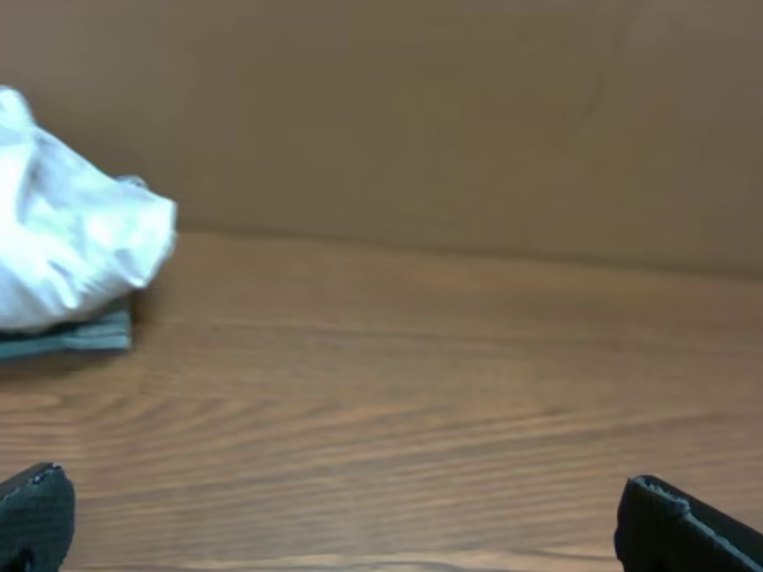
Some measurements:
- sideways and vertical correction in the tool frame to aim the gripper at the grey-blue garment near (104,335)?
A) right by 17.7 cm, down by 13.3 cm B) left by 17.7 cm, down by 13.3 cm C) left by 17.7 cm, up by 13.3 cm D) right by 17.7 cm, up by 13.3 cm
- B
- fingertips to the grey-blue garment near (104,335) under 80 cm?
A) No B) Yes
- B
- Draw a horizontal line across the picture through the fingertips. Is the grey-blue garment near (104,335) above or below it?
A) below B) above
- B
